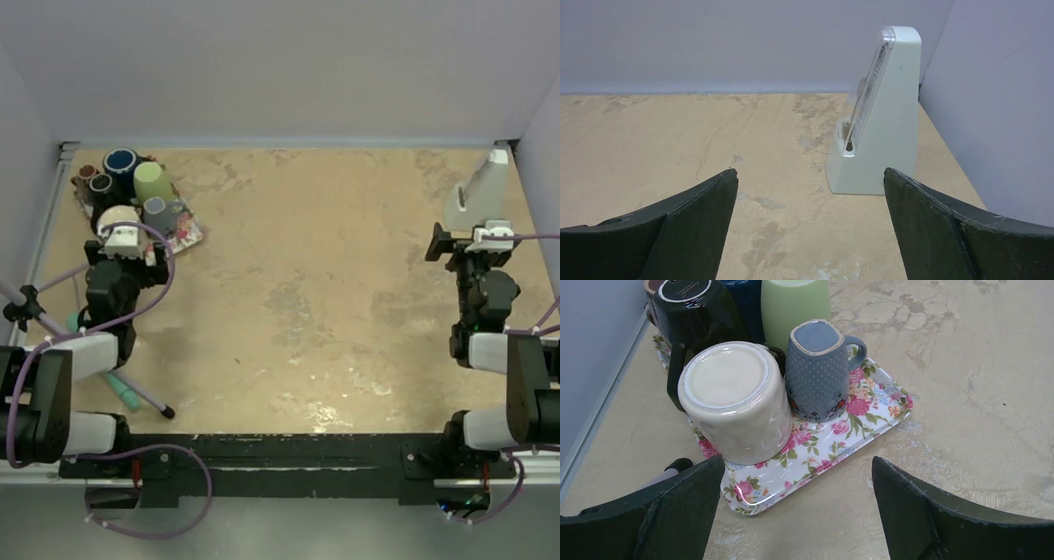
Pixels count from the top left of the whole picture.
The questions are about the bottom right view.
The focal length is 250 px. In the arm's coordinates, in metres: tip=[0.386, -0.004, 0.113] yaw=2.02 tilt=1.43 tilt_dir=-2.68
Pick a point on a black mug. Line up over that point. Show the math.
Black mug: at (697, 309)
Spot straight below the gripper: (808, 507)
Gap right in the image ≈ -0.087 m
Gap up in the image ≈ 0.131 m
Image right, in the arm's axes = (cos(yaw), sin(yaw)) = (cos(2.02), sin(2.02)) = (-0.434, 0.901)
Image up, in the arm's axes = (-sin(yaw), cos(yaw)) = (-0.901, -0.434)
Move = gap right * image right + gap up * image up = -0.087 * (-0.434, 0.901) + 0.131 * (-0.901, -0.434) = (-0.080, -0.135) m
Target = tip + move = (0.386, -0.004) + (-0.080, -0.135) = (0.306, -0.139) m
Distance to move = sqrt((-0.080)^2 + (-0.135)^2) = 0.157 m
Lined up to begin with (within 0.02 m)? 0.157 >= 0.02, so no
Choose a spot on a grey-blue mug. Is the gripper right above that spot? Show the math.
Grey-blue mug: at (817, 373)
Spot straight below the gripper: (808, 507)
Gap right in the image ≈ 0.012 m
Gap up in the image ≈ 0.092 m
Image right, in the arm's axes = (cos(yaw), sin(yaw)) = (cos(2.02), sin(2.02)) = (-0.434, 0.901)
Image up, in the arm's axes = (-sin(yaw), cos(yaw)) = (-0.901, -0.434)
Move = gap right * image right + gap up * image up = 0.012 * (-0.434, 0.901) + 0.092 * (-0.901, -0.434) = (-0.088, -0.029) m
Target = tip + move = (0.386, -0.004) + (-0.088, -0.029) = (0.298, -0.033) m
Distance to move = sqrt((-0.088)^2 + (-0.029)^2) = 0.093 m
Lined up (within 0.02 m)? 0.093 >= 0.02, so no
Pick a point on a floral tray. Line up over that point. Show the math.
Floral tray: at (874, 411)
Spot straight below the gripper: (808, 507)
Gap right in the image ≈ 0.072 m
Gap up in the image ≈ 0.102 m
Image right, in the arm's axes = (cos(yaw), sin(yaw)) = (cos(2.02), sin(2.02)) = (-0.434, 0.901)
Image up, in the arm's axes = (-sin(yaw), cos(yaw)) = (-0.901, -0.434)
Move = gap right * image right + gap up * image up = 0.072 * (-0.434, 0.901) + 0.102 * (-0.901, -0.434) = (-0.123, 0.021) m
Target = tip + move = (0.386, -0.004) + (-0.123, 0.021) = (0.263, 0.017) m
Distance to move = sqrt((-0.123)^2 + 0.021^2) = 0.125 m
Lined up to begin with (within 0.02 m)? 0.125 >= 0.02, so no
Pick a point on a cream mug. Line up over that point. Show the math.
Cream mug: at (735, 402)
Spot straight below the gripper: (808, 507)
Gap right in the image ≈ -0.047 m
Gap up in the image ≈ 0.049 m
Image right, in the arm's axes = (cos(yaw), sin(yaw)) = (cos(2.02), sin(2.02)) = (-0.434, 0.901)
Image up, in the arm's axes = (-sin(yaw), cos(yaw)) = (-0.901, -0.434)
Move = gap right * image right + gap up * image up = -0.047 * (-0.434, 0.901) + 0.049 * (-0.901, -0.434) = (-0.024, -0.064) m
Target = tip + move = (0.386, -0.004) + (-0.024, -0.064) = (0.362, -0.068) m
Distance to move = sqrt((-0.024)^2 + (-0.064)^2) = 0.068 m
Lined up to begin with (within 0.02 m)? 0.068 >= 0.02, so no
